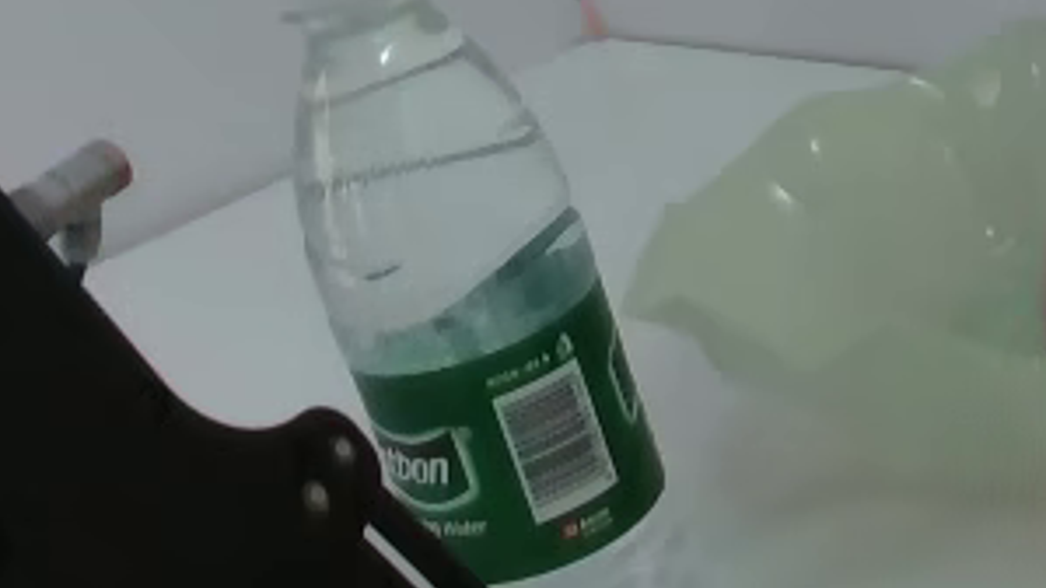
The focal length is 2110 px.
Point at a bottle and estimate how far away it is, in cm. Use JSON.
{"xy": [453, 257], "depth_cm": 44.8}
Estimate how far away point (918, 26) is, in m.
0.807
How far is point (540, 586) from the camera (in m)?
0.465
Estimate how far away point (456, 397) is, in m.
0.452
